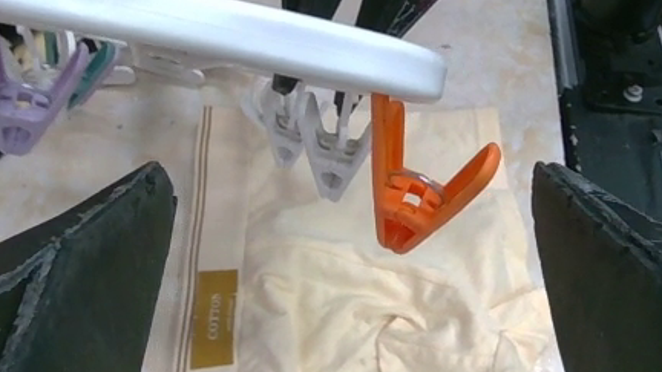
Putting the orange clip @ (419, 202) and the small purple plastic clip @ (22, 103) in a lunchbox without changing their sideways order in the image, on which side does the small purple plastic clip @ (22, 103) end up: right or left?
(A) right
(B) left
(B)
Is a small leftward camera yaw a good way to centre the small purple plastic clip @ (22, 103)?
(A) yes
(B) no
(A)
